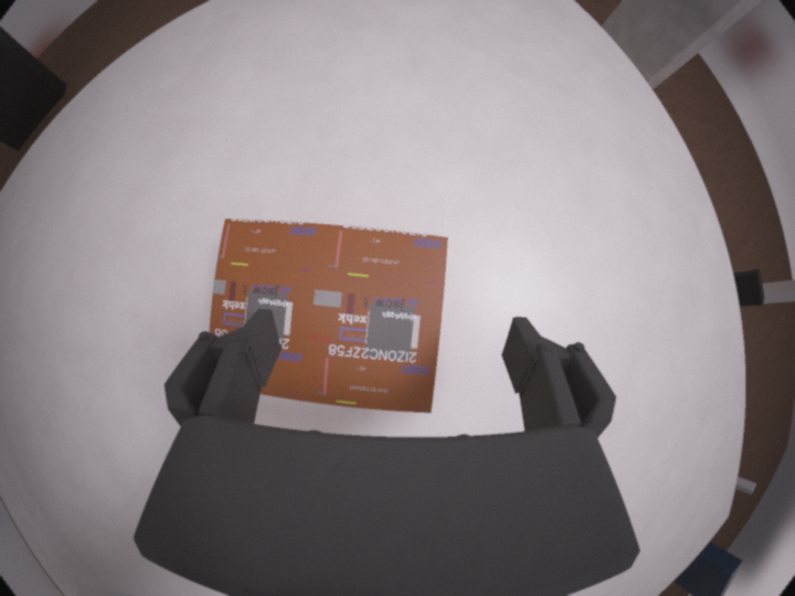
In the left-right direction, how far is the box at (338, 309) from the fingers? (in mm)
The lateral shift required before the jaws line up with the box is 28 millimeters to the left.
Compute the distance along the gripper's forward axis from the finger tips to the box. (in mm)
Along the gripper's pointing direction, the box lies ahead of the fingertips by 24 millimeters.
Is the spot at (452, 108) to the gripper's left or to its right?
Aligning the TCP with the spot at (452, 108) requires a shift to the right.
distance left right from fingers to the spot at (479, 433)? (in mm)
The left/right gap between the gripper fingers and the spot at (479, 433) measures 61 millimeters to the right.
